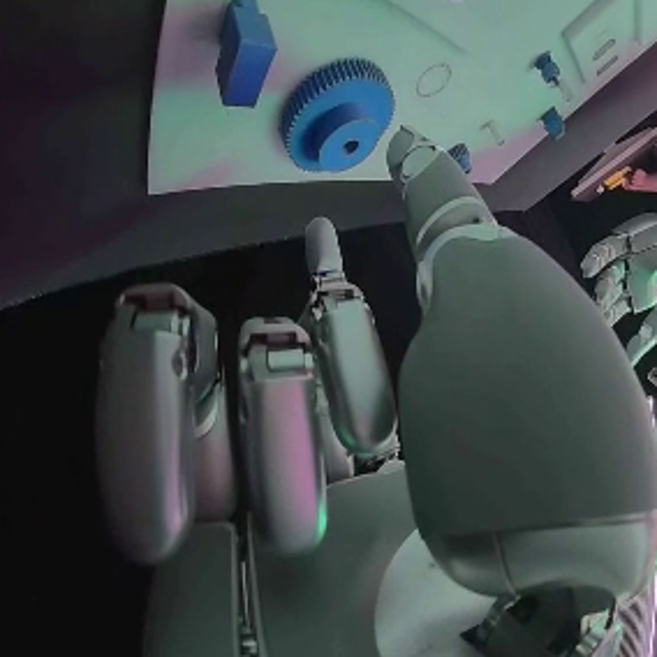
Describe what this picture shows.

A grey robotic hand reaches toward a pale board that holds several blue parts, with another robotic hand partly visible at the right.

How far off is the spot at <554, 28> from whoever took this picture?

It's roughly 0.127 meters from the lens.

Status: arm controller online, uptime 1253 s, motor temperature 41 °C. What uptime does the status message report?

The reported uptime is 1253 s.

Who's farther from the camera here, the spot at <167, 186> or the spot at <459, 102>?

The spot at <459, 102>, by depth.

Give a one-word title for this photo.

Robotics

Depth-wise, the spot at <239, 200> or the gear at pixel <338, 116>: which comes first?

The gear at pixel <338, 116>, by the look of it.

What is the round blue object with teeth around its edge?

A gear

